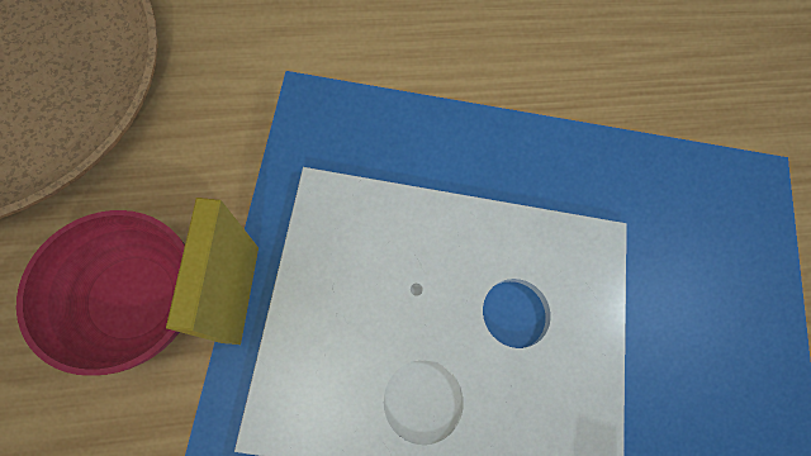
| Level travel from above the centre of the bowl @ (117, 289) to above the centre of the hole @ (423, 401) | 17.5 centimeters |
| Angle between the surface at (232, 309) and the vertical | 0° |
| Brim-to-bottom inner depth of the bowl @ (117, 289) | 2.8 centimeters |
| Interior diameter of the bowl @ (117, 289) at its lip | 8.0 centimeters |
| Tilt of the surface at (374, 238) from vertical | 90° |
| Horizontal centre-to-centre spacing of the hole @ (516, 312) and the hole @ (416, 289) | 6.1 centimeters |
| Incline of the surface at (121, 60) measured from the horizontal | 14° |
